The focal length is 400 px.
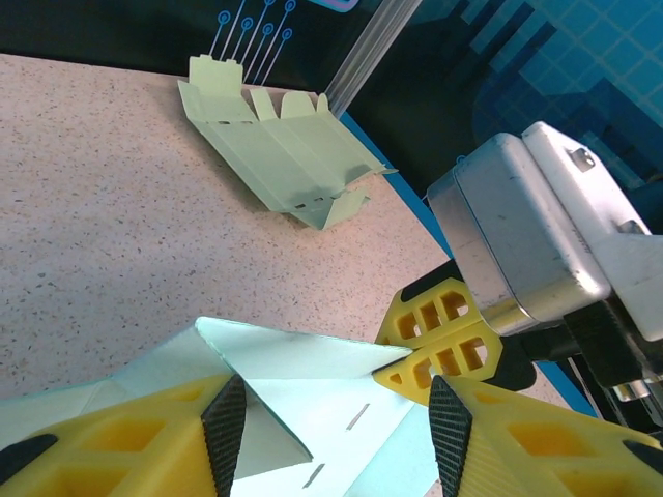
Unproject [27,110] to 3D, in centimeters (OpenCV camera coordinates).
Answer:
(-27.5, -12.5, 36.1)

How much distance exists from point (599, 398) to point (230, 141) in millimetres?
440

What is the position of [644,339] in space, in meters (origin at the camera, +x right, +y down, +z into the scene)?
(0.058, 0.017, 0.074)

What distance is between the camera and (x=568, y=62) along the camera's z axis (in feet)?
1.749

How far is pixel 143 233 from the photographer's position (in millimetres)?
350

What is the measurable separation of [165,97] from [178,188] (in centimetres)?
15.1

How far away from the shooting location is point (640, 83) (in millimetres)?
492

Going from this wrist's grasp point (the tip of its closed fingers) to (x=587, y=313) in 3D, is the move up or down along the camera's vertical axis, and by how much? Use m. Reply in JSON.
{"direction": "up", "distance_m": 0.022}

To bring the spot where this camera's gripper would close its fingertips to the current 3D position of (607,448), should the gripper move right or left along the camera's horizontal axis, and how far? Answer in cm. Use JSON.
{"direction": "right", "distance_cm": 4.0}

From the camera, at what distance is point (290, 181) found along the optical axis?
50.9 centimetres

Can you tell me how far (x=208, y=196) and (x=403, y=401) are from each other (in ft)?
0.947

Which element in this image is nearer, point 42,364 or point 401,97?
point 42,364

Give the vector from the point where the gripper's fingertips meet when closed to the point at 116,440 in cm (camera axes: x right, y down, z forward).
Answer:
(-3.8, -0.1, -2.5)

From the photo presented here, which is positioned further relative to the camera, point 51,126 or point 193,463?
point 51,126

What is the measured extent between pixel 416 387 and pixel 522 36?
0.580 metres

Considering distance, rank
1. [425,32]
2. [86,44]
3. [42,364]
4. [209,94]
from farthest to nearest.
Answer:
[425,32] → [209,94] → [86,44] → [42,364]

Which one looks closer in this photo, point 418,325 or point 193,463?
point 193,463

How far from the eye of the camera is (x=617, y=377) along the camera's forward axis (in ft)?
0.248

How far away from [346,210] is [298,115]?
8.80 inches

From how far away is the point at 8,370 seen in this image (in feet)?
0.787

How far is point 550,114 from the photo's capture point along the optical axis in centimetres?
55.9

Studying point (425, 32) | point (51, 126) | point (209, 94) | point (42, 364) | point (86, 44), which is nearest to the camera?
point (42, 364)

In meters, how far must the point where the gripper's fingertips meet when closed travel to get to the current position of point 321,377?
0.074

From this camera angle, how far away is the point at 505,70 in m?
0.583

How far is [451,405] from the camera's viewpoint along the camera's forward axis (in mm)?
79

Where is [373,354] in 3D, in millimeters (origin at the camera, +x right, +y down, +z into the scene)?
(16, 41, 156)

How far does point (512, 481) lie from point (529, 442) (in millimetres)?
21
